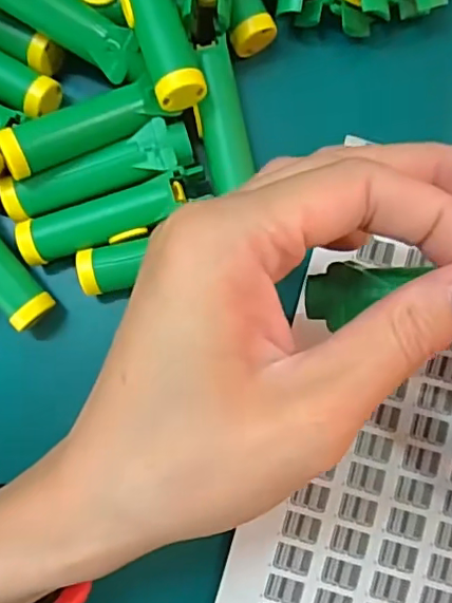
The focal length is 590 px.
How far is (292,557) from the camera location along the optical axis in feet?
0.775

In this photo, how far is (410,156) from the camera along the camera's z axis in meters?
0.163

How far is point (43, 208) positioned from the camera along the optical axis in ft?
0.805

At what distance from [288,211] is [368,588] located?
173 millimetres

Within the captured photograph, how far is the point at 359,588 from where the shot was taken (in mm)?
235

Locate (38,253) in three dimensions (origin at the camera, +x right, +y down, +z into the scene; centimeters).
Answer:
(-7.7, -2.0, 24.1)

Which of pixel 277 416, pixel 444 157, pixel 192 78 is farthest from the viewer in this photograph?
pixel 192 78

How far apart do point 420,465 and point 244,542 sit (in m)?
0.118

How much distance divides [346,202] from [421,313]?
1.26 inches

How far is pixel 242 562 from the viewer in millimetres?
236

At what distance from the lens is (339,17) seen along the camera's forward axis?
24.9 cm

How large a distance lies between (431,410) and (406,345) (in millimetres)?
19

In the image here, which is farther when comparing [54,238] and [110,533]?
[54,238]

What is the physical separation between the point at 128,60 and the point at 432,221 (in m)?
0.152

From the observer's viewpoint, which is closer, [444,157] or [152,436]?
[152,436]

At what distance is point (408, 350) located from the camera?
138mm

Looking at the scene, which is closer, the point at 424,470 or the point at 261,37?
the point at 424,470

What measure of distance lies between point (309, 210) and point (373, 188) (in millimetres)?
20

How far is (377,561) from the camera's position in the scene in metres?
0.236

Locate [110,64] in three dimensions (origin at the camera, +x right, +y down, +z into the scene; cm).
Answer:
(-4.7, -9.7, 24.2)

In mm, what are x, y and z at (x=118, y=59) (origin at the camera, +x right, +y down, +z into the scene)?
(-44, -99, 242)

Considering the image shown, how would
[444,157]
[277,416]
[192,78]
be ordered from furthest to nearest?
[192,78]
[444,157]
[277,416]

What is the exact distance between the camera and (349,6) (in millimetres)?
247
